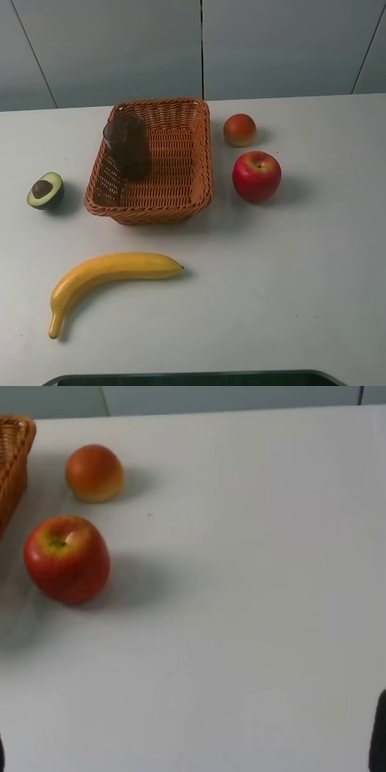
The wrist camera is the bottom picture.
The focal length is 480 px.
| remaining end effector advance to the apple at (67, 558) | 31.2 cm |
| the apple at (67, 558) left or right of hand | left |
